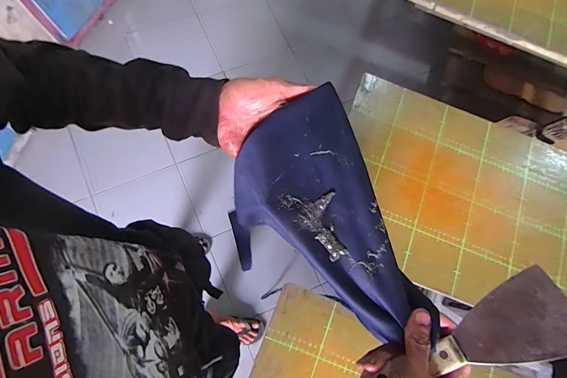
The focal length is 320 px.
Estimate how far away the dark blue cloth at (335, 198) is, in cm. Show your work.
Edges: (316, 87), (434, 343)
True span ≈ 28.8 cm
Apparent span = √((434 − 316)² + (343 − 87)²) = 282 px
Distance = focal length × true span ÷ apparent span = 320 × 28.8 ÷ 282 = 32.7 cm
